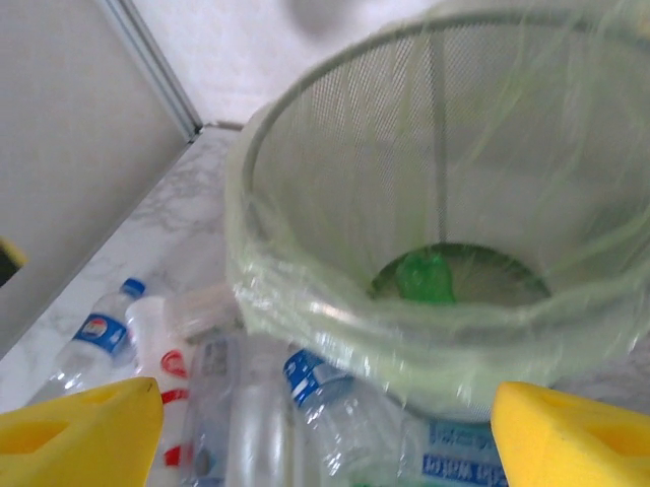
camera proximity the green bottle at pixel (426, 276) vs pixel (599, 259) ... pixel (599, 259)
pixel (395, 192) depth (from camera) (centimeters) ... 40.9
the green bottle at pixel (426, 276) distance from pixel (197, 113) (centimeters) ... 63.5
